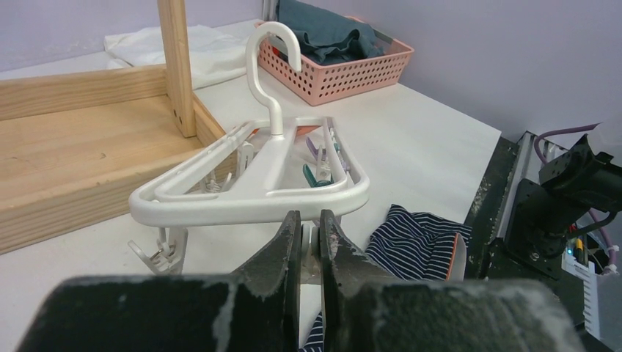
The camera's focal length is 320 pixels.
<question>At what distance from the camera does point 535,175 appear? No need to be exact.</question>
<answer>Estimated at 57 centimeters.</answer>
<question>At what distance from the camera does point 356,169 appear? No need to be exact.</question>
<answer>Estimated at 18 centimeters.</answer>
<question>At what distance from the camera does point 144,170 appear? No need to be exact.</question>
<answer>Estimated at 34 centimeters.</answer>
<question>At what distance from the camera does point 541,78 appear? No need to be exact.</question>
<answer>Estimated at 63 centimeters.</answer>
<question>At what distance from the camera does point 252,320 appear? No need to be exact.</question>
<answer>Estimated at 4 centimeters.</answer>
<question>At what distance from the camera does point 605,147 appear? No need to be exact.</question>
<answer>Estimated at 34 centimeters.</answer>
